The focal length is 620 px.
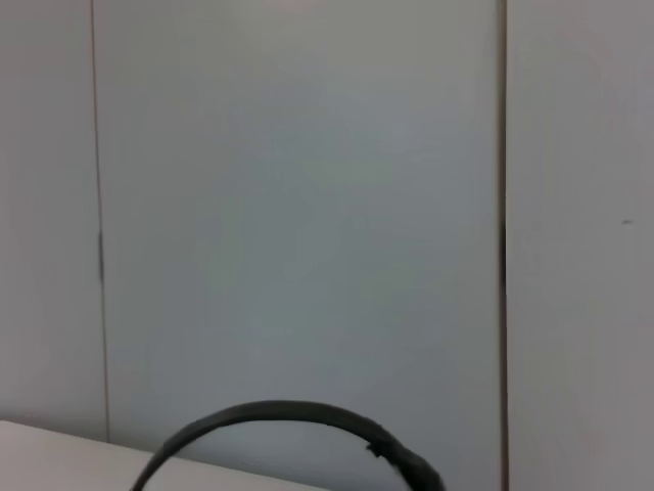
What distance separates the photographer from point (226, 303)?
54.2 cm

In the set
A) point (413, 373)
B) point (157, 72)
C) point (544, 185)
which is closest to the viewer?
point (544, 185)

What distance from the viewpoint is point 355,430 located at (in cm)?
48.9

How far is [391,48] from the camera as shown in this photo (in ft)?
1.48

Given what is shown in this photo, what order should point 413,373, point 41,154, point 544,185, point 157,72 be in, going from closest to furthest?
1. point 544,185
2. point 413,373
3. point 157,72
4. point 41,154

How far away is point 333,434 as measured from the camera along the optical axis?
19.75 inches

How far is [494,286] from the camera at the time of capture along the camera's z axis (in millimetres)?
430

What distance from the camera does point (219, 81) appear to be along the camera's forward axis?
52.6 centimetres

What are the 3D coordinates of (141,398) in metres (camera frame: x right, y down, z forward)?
(-0.183, 0.144, 0.593)

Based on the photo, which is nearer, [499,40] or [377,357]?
[499,40]

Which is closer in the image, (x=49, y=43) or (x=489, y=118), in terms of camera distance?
(x=489, y=118)

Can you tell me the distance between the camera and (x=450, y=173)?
1.439 feet

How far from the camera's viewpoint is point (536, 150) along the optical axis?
40.8 cm

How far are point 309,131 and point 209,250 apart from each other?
0.14m

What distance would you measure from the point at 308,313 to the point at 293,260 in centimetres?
4.5

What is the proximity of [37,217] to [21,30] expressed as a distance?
18.7 cm

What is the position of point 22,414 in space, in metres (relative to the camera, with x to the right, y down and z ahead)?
(-0.331, 0.179, 0.665)

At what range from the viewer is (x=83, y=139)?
60.0cm

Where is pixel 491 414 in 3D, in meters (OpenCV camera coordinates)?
(0.111, 0.118, 0.439)

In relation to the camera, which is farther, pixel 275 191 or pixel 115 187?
pixel 115 187

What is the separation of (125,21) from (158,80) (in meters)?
0.07

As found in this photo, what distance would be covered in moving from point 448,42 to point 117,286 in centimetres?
37.6

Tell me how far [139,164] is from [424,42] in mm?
285
